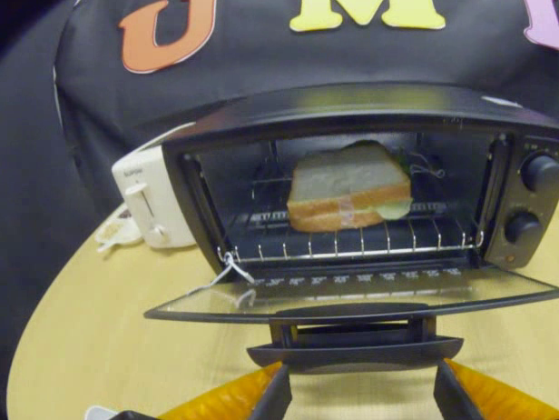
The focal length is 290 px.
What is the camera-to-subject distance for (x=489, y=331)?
0.578 ft

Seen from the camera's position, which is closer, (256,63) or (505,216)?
(505,216)

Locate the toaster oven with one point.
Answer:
[356, 107]

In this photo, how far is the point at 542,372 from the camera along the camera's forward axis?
118 mm

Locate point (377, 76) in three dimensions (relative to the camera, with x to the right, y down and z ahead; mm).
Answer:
(193, -357, 574)

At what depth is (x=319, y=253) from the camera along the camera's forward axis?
27.1 centimetres

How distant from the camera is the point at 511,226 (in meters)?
0.201

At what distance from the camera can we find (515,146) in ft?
0.553

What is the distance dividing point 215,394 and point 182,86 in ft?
2.440

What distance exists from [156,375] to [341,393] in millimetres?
171

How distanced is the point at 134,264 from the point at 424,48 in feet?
2.463

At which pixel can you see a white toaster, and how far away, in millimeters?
(152, 199), 370 millimeters

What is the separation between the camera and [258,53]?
594 mm

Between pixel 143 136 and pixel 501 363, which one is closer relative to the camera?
pixel 501 363

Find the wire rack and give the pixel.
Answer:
(356, 235)

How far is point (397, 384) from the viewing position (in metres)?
0.171

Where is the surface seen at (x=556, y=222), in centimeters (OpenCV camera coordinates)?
(38.3, 0.1, 27.4)

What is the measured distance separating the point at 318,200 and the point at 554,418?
242 mm

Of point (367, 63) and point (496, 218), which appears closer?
point (496, 218)

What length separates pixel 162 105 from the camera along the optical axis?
26.57 inches
